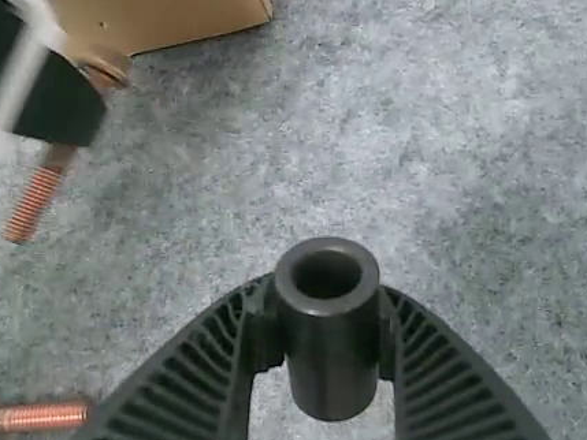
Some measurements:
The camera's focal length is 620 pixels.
farther target (the spot at pixel column 212, row 272, the spot at pixel column 579, row 272):
The spot at pixel column 212, row 272.
depth at the spot at pixel column 424, row 273:
222 mm.
farther of the spot at pixel column 293, row 45 and the spot at pixel column 36, row 14:
The spot at pixel column 293, row 45.
distance camera to the spot at pixel column 516, row 226:
219 mm.
true distance the spot at pixel column 293, row 45 to the spot at pixel column 36, row 14:
128 mm.
the spot at pixel column 579, row 272 distance from the spot at pixel column 424, row 273:
54 mm.
range to the spot at pixel column 262, row 200:
248 mm.
